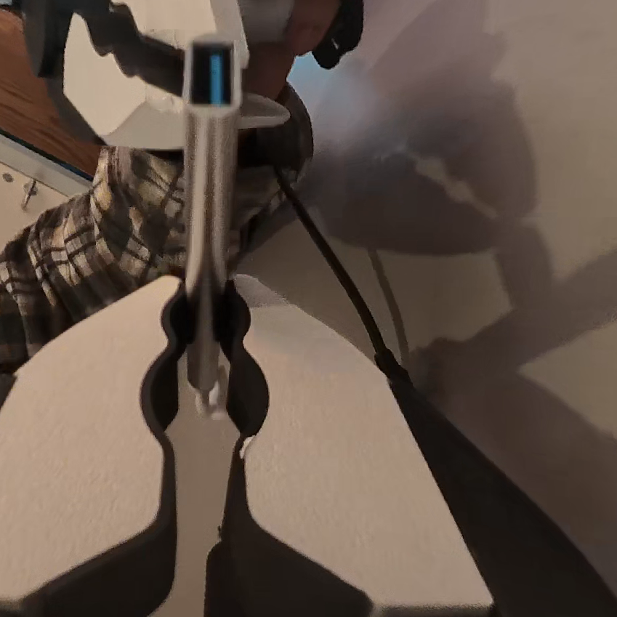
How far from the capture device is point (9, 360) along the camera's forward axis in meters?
0.41

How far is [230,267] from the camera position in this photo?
1.210ft

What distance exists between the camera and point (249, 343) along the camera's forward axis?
10.4 cm

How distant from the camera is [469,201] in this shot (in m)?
0.21

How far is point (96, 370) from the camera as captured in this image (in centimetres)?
9.2

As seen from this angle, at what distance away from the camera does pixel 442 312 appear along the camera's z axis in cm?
20.0

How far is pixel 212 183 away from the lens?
0.10 m
